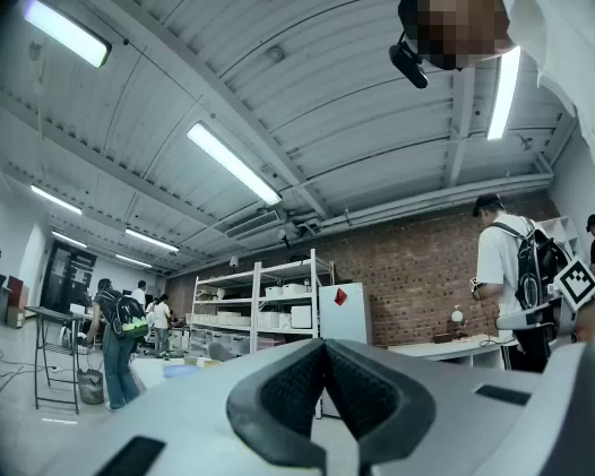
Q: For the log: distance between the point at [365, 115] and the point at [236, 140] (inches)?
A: Somewhere around 54.6 inches.
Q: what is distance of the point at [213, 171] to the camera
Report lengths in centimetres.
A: It's 215.9 centimetres away.
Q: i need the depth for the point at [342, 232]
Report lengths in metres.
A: Around 2.813 metres.
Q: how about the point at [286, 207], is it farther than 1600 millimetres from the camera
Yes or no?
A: yes
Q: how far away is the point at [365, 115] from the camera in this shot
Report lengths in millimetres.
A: Maybe 1435 millimetres.
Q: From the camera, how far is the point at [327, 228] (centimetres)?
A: Close to 265.7 centimetres.
